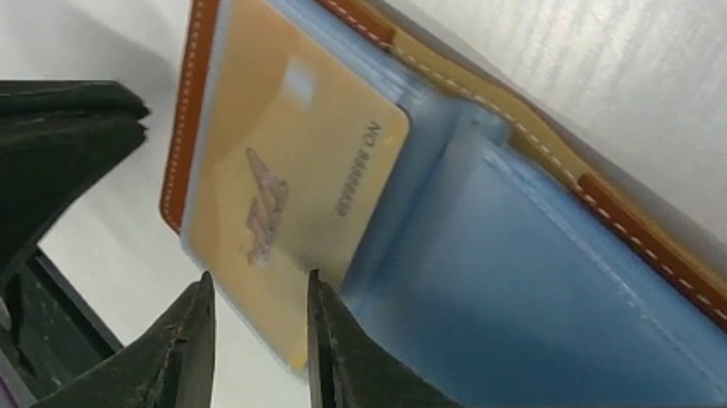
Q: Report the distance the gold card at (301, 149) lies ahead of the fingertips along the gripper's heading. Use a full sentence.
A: Measured along the approach axis, the fingertips are short of the gold card at (301, 149) by 2.3 centimeters.
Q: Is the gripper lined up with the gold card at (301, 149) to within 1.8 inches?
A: yep
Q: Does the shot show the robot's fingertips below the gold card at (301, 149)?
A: Yep.
